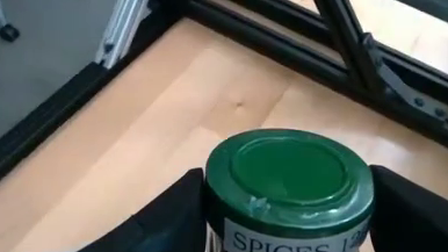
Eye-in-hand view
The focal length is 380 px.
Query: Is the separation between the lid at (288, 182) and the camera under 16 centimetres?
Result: yep
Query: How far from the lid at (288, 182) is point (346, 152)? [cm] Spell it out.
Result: two centimetres
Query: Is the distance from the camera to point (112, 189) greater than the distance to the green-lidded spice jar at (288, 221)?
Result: yep
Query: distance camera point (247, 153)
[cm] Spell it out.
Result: ten centimetres
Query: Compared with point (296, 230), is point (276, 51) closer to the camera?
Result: nope
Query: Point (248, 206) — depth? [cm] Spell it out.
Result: nine centimetres
